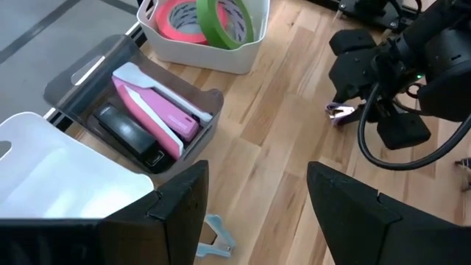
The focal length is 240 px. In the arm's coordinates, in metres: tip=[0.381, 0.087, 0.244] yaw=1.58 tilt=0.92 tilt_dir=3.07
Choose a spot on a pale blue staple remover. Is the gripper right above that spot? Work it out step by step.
Pale blue staple remover: at (224, 241)
Going straight down, the gripper lands at: (227, 245)
Gap right in the picture ≈ -0.005 m
Gap up in the picture ≈ 0.004 m
Picture right, in the arm's axes = (cos(yaw), sin(yaw)) = (cos(1.58), sin(1.58)) = (-0.009, 1.000)
Picture up, in the arm's axes = (-sin(yaw), cos(yaw)) = (-1.000, -0.009)
Move = gap right × picture right + gap up × picture up = -0.005 × (-0.009, 1.000) + 0.004 × (-1.000, -0.009) = (-0.004, -0.005) m
Target = tip + move = (0.381, 0.087) + (-0.004, -0.005) = (0.377, 0.082) m
Distance to move = √((-0.004)² + (-0.005)²) = 0.006 m
Lined up (within 0.02 m)? 0.006 < 0.02, so yes
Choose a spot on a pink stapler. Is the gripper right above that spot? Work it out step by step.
Pink stapler: at (158, 110)
Going straight down, the gripper lands at: (227, 245)
Gap right in the picture ≈ -0.106 m
Gap up in the picture ≈ 0.172 m
Picture right, in the arm's axes = (cos(yaw), sin(yaw)) = (cos(1.58), sin(1.58)) = (-0.009, 1.000)
Picture up, in the arm's axes = (-sin(yaw), cos(yaw)) = (-1.000, -0.009)
Move = gap right × picture right + gap up × picture up = -0.106 × (-0.009, 1.000) + 0.172 × (-1.000, -0.009) = (-0.171, -0.108) m
Target = tip + move = (0.381, 0.087) + (-0.171, -0.108) = (0.210, -0.021) m
Distance to move = √((-0.171)² + (-0.108)²) = 0.202 m
Lined up (within 0.02 m)? 0.202 ≥ 0.02, so no
